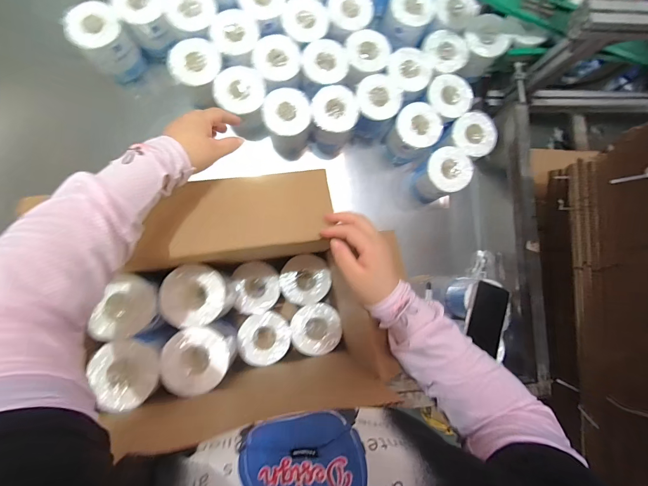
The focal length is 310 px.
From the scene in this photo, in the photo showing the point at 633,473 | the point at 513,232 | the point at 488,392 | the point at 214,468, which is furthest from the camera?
the point at 513,232

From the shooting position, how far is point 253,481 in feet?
0.699

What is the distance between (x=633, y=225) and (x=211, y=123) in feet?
2.126

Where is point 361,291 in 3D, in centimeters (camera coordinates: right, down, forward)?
(4.4, 5.8, 37.0)

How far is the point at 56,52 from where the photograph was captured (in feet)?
3.151

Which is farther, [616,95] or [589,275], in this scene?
[616,95]

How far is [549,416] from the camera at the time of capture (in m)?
0.353

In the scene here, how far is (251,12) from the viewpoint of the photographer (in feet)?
2.183

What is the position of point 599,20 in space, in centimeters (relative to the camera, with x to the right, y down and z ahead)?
(46.5, -37.7, 52.5)

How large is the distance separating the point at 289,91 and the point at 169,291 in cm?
46.6

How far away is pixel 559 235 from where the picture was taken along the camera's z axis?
0.734m

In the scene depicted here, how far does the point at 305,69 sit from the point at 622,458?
0.896 m

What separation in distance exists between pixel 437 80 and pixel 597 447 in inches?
30.38

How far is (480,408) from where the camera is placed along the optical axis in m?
0.361

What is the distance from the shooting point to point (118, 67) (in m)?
0.685

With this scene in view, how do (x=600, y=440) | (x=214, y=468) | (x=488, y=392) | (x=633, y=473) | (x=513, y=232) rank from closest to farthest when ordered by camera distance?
(x=214, y=468)
(x=488, y=392)
(x=633, y=473)
(x=600, y=440)
(x=513, y=232)

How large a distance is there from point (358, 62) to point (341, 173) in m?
0.289

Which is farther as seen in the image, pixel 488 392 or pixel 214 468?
pixel 488 392

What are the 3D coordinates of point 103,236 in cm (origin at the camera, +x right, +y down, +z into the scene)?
(-20.6, -0.6, 29.0)

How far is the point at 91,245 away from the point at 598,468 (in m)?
0.823

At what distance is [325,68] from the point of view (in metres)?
0.669

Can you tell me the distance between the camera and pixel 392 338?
0.409 meters

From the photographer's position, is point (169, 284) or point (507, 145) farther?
point (507, 145)
